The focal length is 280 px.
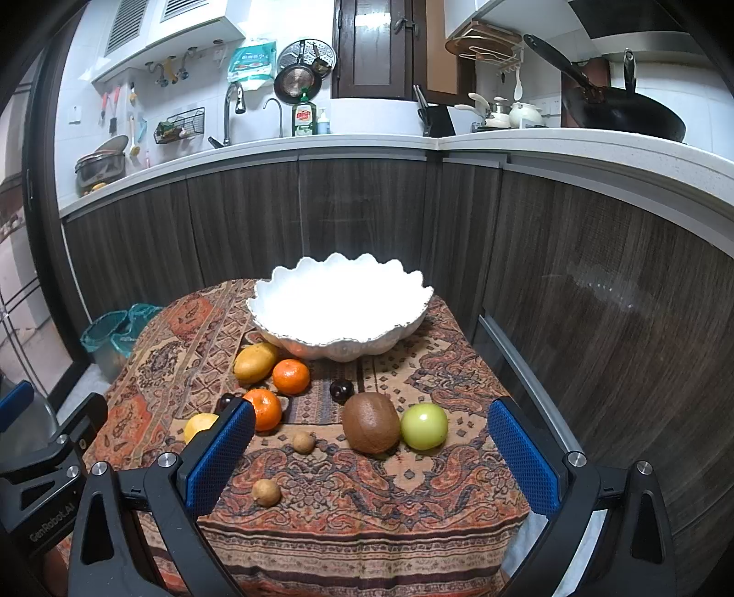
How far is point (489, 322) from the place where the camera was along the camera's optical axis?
23.13 inches

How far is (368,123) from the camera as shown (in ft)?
3.714

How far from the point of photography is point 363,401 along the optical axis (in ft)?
0.855

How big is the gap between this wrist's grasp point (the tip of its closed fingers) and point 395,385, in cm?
22.2

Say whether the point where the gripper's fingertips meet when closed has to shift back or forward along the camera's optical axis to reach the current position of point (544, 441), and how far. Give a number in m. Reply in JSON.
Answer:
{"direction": "back", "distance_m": 0.058}

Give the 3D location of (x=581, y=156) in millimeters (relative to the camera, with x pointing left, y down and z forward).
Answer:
(-259, -195, 233)

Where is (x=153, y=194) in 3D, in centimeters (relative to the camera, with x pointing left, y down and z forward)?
(76.9, -43.0, 71.3)

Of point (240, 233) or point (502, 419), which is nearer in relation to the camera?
point (502, 419)

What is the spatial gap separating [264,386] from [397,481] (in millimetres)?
204

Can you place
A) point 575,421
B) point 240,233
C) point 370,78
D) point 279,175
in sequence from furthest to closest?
point 370,78 > point 240,233 > point 279,175 > point 575,421

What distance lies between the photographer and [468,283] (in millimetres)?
670

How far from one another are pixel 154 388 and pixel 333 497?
0.288 metres

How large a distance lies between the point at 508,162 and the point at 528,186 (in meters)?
0.095

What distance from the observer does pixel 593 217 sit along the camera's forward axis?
257mm

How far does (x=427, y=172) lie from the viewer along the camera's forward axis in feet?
2.623

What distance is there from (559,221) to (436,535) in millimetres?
413

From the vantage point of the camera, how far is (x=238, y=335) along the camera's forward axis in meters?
0.430

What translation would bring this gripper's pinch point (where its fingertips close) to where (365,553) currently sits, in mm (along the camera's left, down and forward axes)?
(6, 145, 31)

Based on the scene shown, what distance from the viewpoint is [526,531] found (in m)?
0.171

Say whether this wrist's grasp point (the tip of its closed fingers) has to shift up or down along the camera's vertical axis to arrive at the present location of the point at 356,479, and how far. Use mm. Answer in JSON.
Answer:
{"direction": "down", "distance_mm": 111}

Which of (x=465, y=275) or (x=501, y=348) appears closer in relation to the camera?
(x=501, y=348)

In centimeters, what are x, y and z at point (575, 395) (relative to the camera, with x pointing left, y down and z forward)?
(-28.5, 11.1, 30.8)

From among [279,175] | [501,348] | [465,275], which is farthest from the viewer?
[279,175]

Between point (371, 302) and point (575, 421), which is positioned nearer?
point (575, 421)

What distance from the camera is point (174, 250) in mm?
837

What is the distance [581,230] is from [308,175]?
2.448 ft

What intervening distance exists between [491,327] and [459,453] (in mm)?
381
